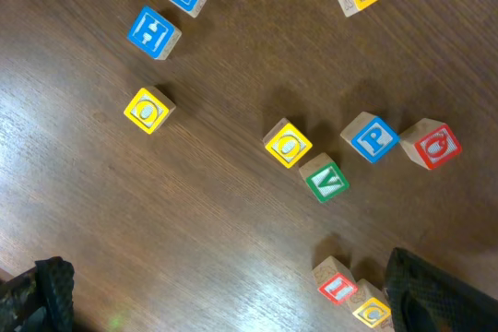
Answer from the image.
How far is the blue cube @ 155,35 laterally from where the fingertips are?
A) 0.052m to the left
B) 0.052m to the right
A
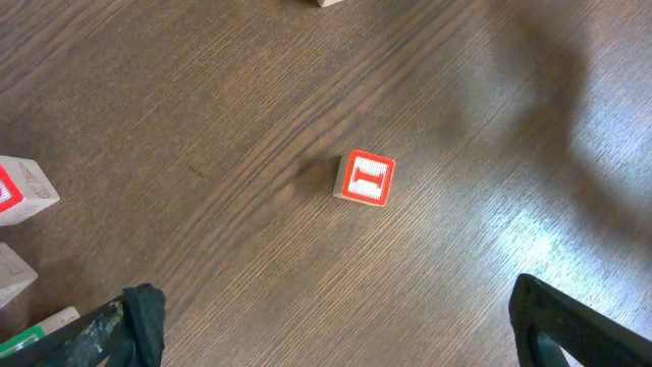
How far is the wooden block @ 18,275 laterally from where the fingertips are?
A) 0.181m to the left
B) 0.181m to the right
A
